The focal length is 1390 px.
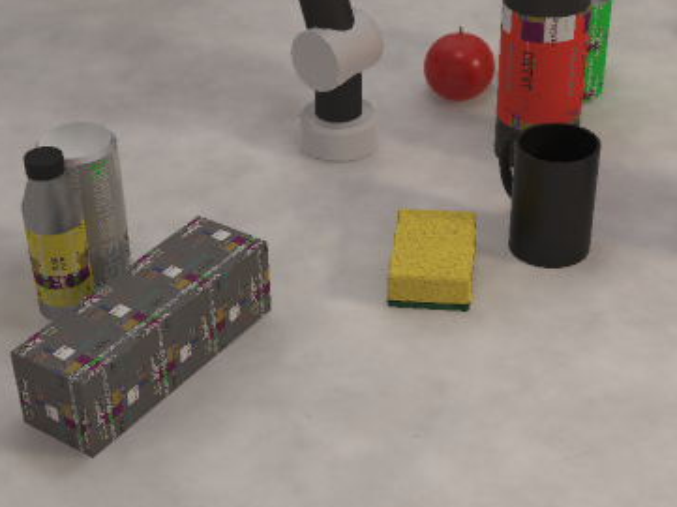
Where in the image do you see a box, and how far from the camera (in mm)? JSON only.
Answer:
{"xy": [141, 335], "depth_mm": 979}

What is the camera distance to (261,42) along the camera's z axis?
1519mm

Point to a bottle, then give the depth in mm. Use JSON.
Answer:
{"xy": [55, 233], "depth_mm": 1059}

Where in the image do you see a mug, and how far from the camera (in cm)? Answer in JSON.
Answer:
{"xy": [550, 192], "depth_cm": 111.5}

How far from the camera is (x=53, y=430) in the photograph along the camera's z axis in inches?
38.76

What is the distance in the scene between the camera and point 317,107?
1298mm

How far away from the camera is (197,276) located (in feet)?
3.403

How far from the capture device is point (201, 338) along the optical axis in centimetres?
104.1

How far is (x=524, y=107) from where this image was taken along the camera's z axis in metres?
1.250
